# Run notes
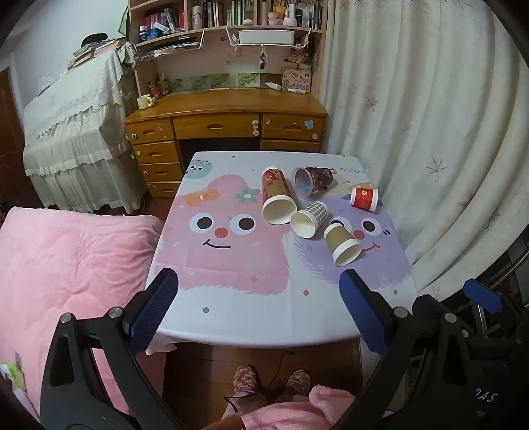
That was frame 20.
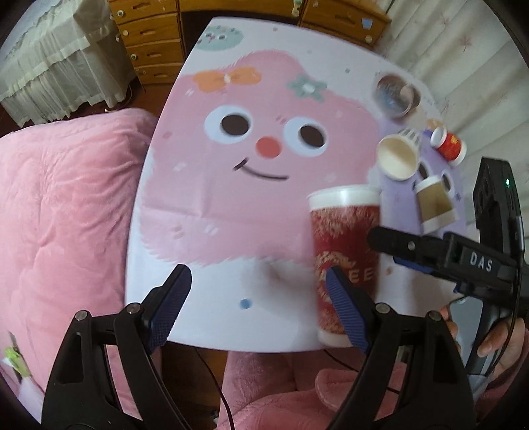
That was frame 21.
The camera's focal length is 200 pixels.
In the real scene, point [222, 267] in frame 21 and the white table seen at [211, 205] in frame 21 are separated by 7.0 cm, point to point.
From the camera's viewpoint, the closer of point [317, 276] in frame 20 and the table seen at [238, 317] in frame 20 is the table seen at [238, 317] in frame 20.
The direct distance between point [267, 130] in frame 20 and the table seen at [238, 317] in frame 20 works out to 118.1 cm.
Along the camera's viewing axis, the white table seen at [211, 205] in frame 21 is 22.4 cm out.
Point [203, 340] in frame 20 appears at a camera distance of 37.1 cm.
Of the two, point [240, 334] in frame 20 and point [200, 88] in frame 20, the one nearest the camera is point [240, 334] in frame 20.
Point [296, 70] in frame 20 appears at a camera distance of 140.9 cm.
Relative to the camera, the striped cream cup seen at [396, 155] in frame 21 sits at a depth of 25.0 cm.
